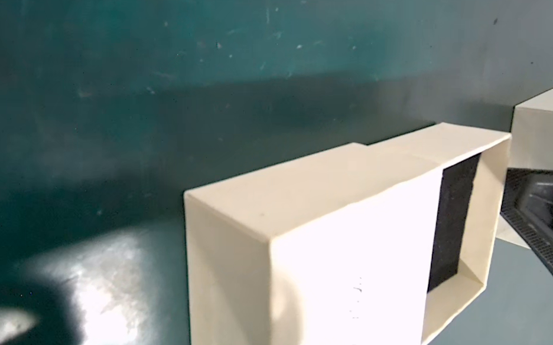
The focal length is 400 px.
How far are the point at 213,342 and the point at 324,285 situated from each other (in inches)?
1.41

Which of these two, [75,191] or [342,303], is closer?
[75,191]

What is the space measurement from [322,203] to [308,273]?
0.056 ft

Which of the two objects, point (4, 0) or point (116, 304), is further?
point (116, 304)

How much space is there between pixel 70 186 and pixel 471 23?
19.8 cm

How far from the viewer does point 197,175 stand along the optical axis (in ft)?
0.360

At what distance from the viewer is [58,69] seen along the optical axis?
7.8cm

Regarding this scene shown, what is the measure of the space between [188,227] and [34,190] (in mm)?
42

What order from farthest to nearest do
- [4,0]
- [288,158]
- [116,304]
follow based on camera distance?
[288,158] → [116,304] → [4,0]

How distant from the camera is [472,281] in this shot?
0.205 m

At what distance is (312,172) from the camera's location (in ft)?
0.417

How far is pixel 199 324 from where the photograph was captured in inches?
4.60

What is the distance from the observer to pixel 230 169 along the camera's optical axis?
0.118 meters

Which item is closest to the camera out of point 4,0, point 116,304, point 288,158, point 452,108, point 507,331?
point 4,0

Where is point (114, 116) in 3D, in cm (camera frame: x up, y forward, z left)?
(1.2, 8.9, 3.8)

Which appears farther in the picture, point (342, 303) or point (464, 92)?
point (464, 92)

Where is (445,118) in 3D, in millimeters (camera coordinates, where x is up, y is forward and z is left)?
(26, 209, -82)

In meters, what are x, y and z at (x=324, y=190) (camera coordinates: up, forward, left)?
(-0.004, 0.114, -0.012)

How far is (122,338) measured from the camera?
0.345ft

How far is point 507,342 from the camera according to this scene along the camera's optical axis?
0.397 metres

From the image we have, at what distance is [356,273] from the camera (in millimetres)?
113

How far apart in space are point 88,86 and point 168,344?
0.243ft

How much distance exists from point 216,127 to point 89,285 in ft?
0.166
